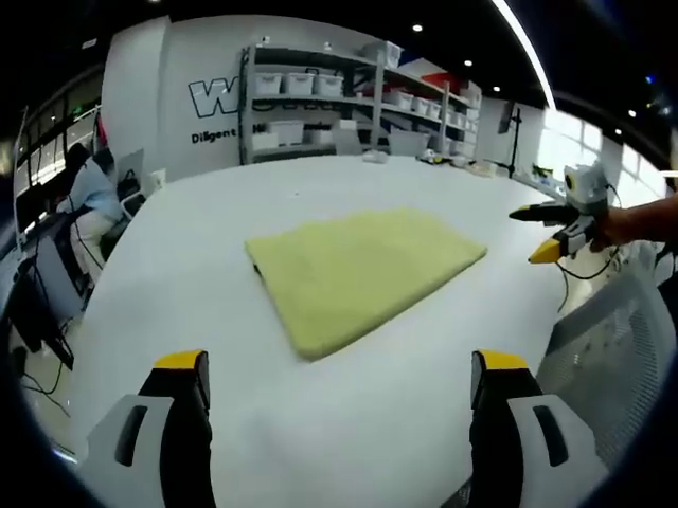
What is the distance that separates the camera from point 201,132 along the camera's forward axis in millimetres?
1856

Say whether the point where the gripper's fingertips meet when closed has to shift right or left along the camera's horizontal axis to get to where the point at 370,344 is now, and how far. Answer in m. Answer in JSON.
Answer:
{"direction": "right", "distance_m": 0.028}

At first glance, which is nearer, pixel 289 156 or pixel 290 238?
pixel 290 238

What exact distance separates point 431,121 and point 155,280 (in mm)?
4300

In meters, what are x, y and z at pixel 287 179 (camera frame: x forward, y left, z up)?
(0.698, 0.184, 0.244)

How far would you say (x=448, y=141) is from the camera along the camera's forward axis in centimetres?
346.5

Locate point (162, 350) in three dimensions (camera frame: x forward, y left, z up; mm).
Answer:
(158, 185, -99)

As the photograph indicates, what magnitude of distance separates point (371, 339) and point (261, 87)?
7.466 ft

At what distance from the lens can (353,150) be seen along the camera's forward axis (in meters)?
2.244

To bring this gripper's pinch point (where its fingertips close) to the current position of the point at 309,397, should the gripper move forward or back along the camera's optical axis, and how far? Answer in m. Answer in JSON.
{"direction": "forward", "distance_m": 0.026}

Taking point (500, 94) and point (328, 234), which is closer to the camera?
point (328, 234)

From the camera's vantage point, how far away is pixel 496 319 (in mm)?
222

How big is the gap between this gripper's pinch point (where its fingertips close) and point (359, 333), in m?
0.091

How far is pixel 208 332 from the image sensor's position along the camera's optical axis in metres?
0.190

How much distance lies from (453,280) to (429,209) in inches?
11.33

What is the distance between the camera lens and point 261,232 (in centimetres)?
37.4

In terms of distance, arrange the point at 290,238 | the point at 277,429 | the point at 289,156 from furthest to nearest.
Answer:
the point at 289,156, the point at 290,238, the point at 277,429

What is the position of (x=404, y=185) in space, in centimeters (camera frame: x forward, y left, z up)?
(70.7, -20.1, 22.6)

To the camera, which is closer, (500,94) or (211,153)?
(211,153)

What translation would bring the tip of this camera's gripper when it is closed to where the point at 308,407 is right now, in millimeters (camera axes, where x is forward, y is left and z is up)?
(18, 24, -68)

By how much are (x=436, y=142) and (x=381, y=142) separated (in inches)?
47.30

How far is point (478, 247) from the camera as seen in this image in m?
0.368

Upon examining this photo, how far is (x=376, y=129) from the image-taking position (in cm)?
240.5

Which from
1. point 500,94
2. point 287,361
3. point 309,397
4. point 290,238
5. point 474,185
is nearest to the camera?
point 309,397

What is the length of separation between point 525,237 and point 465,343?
44.3cm

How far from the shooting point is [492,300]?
25.2cm

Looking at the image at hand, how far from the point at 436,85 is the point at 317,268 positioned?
4.929 m
